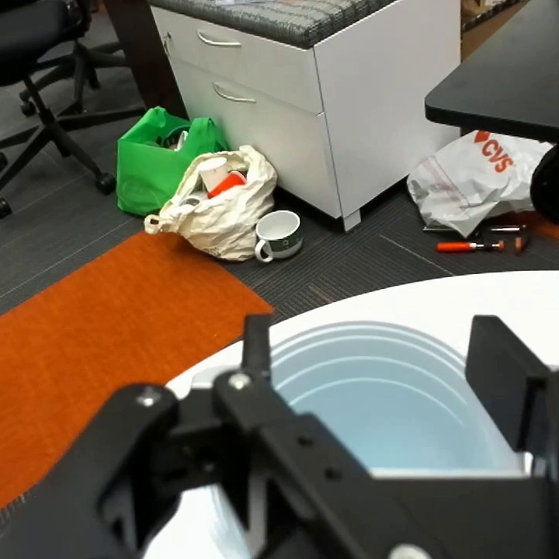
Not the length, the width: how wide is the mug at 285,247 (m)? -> Just about 0.111 metres.
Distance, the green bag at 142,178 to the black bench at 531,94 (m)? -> About 1.277 metres, straight-line.
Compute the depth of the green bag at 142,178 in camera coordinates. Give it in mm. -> It's 1610 millimetres away.
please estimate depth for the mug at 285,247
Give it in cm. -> I'd estimate 141.2 centimetres.
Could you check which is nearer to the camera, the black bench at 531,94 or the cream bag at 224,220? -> The nearer one is the black bench.
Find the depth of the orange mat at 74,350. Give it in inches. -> Looks like 53.5 inches.
